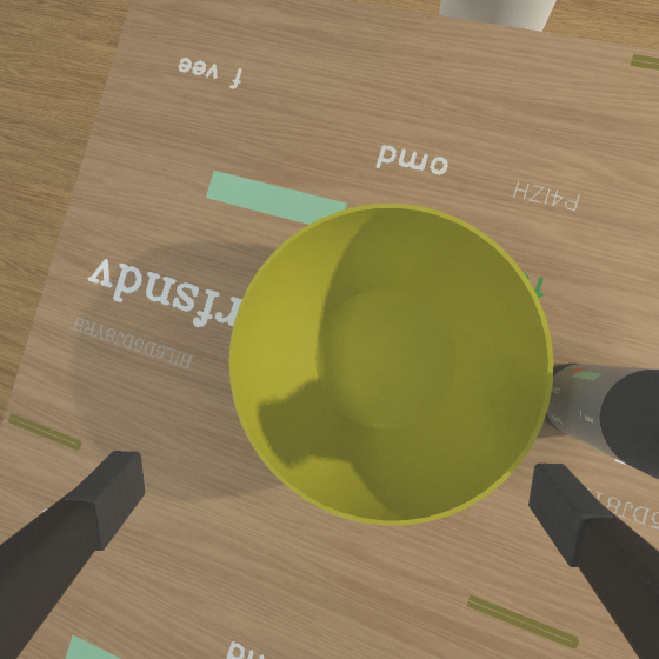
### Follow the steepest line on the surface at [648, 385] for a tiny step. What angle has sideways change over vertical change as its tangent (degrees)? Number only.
19

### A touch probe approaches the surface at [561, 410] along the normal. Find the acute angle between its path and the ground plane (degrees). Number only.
0

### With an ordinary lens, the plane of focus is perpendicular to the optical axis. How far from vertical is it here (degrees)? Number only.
80

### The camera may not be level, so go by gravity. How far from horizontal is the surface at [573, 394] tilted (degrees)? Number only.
90

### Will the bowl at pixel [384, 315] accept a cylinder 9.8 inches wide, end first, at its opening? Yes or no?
No.

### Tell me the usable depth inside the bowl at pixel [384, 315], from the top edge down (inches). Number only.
2.6

